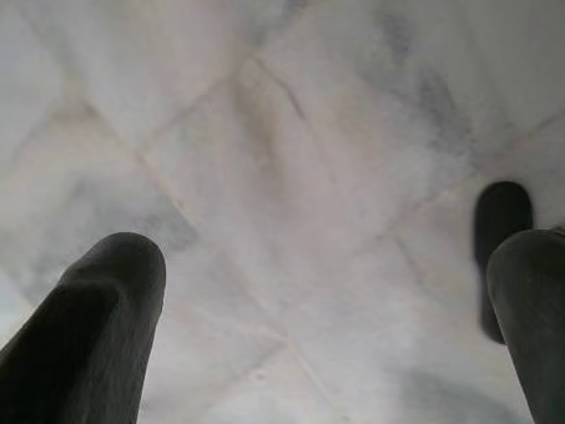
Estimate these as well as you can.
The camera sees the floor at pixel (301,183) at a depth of 22.8 in.
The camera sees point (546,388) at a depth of 3.1 in.
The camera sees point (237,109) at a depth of 22.8 in.
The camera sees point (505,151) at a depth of 21.5 in.
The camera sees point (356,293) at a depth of 22.8 in.
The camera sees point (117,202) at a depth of 23.7 in.
